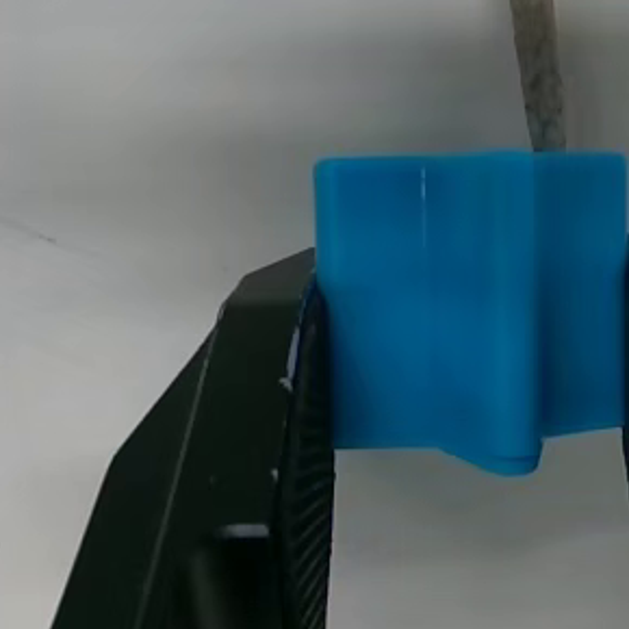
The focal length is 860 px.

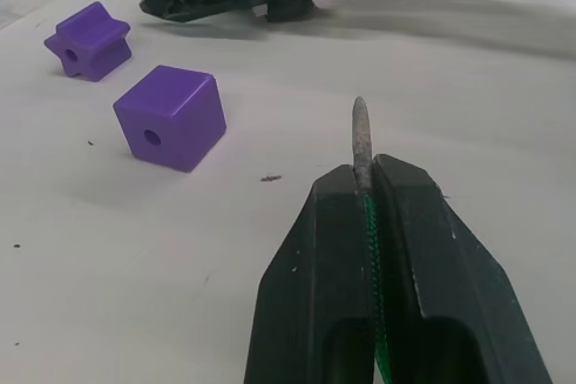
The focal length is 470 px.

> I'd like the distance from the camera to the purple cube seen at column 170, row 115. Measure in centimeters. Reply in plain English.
17.1cm, roughly.
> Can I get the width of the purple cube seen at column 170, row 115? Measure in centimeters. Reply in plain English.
About 4.5cm.
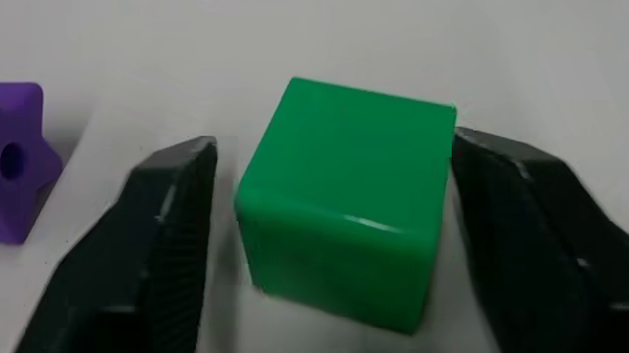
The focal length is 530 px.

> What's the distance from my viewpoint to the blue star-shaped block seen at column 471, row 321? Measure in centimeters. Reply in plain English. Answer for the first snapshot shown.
The depth is 7.8cm.
